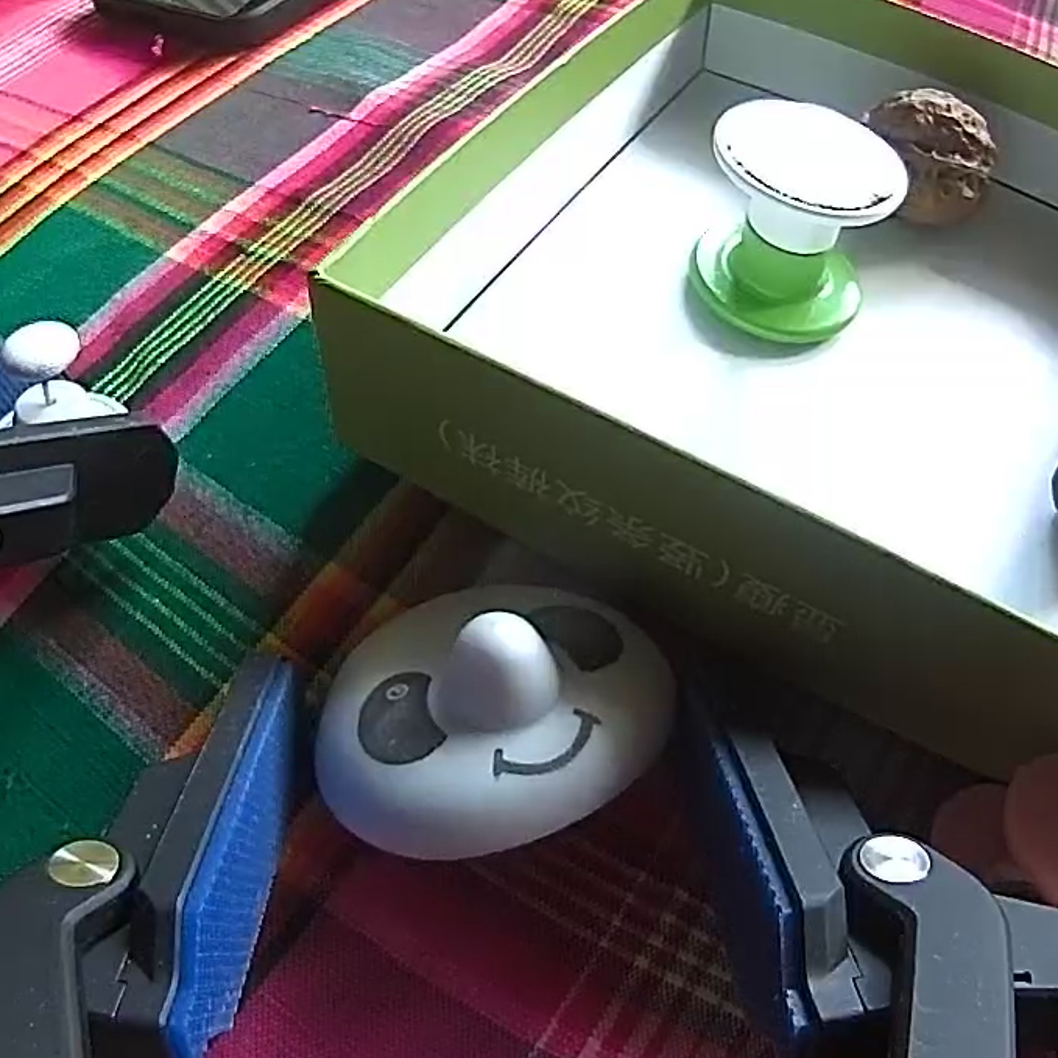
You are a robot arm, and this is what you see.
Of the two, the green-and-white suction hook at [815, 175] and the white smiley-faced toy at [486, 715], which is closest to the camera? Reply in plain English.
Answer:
Closer: the white smiley-faced toy
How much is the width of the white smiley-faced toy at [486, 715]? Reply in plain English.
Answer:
Approximately 4.3 cm.
